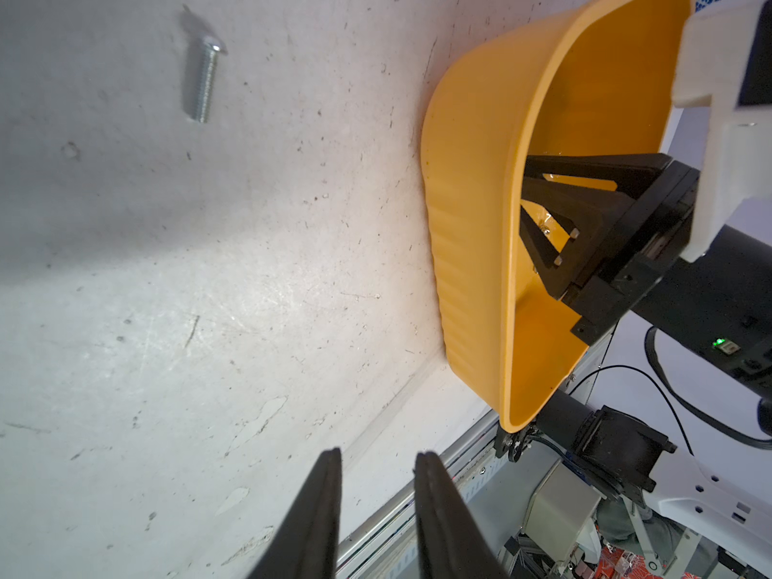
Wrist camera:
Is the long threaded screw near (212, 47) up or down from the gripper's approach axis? Shift up.
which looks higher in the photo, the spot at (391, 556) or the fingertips In the photo, the fingertips appear higher than the spot at (391, 556).
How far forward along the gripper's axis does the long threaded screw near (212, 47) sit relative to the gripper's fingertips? Roughly 0.055 meters ahead of the tips.
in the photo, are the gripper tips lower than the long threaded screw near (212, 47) Yes.
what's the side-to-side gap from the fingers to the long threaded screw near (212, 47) From here, 0.051 meters to the left.
